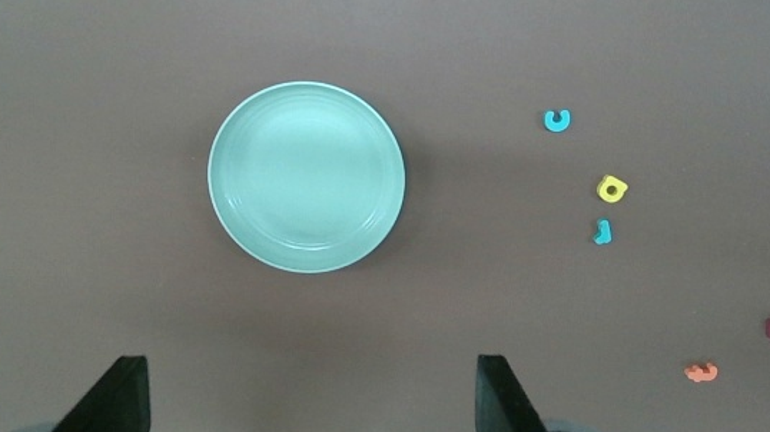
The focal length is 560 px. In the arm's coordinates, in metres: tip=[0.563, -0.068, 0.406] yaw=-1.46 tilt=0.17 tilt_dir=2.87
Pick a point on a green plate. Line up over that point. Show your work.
Green plate: pixel (305, 162)
Where the gripper would land: (363, 122)
Error right in the picture ≈ -0.061 m
Error up in the picture ≈ -0.042 m
Picture right, in the arm's axes = (cos(yaw), sin(yaw)) = (cos(-1.46), sin(-1.46)) = (0.111, -0.994)
Picture up, in the arm's axes = (-sin(yaw), cos(yaw)) = (0.994, 0.111)
Move = error right × picture right + error up × picture up = -0.061 × (0.111, -0.994) + (-0.042) × (0.994, 0.111) = (-0.049, 0.056) m
Goal = tip + move = (0.563, -0.068) + (-0.049, 0.056) = (0.514, -0.012) m
Length of the move = √((-0.049)² + 0.056²) = 0.074 m
Lined up before the move (within 0.02 m)? 0.074 ≥ 0.02, so no
